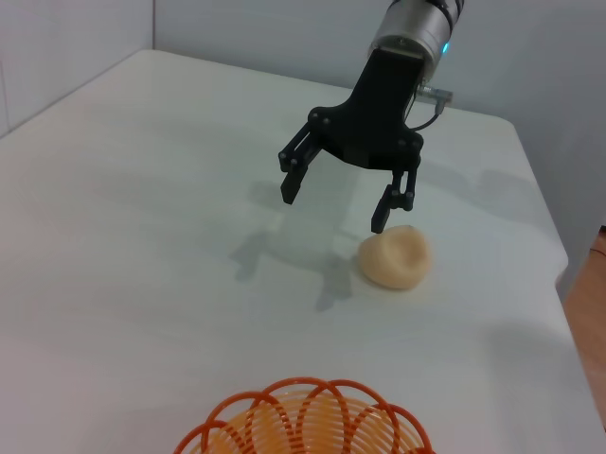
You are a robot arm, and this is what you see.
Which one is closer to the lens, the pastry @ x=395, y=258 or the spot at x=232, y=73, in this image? The pastry @ x=395, y=258.
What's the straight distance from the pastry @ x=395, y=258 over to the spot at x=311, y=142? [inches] 5.0 in.
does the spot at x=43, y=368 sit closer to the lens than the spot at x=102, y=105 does Yes.
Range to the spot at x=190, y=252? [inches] 20.0 in.
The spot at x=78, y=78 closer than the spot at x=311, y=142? No.
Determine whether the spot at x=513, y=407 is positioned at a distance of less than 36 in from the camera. Yes.
